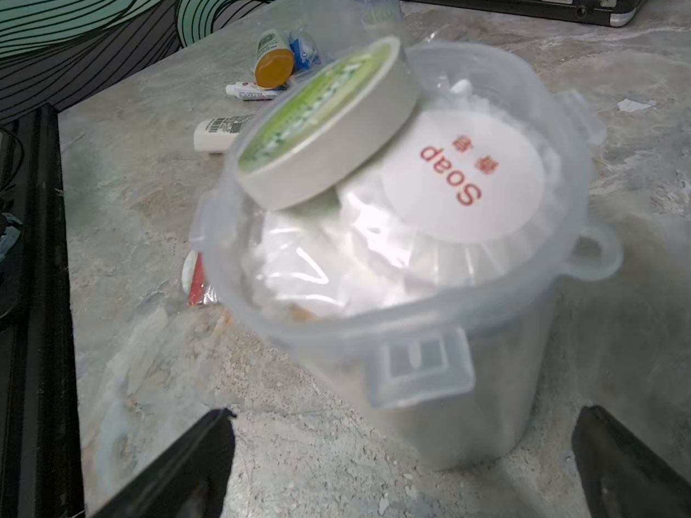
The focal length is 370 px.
Quick sanity check: is the soap packet @ (464, 176) closer than 3 centimetres to the end effector tips?
No
fingers -> the green-labelled round packet @ (332, 141): lateral, vertical, depth in cm?
1.4 centimetres to the left, then 6.6 centimetres up, then 1.4 centimetres forward
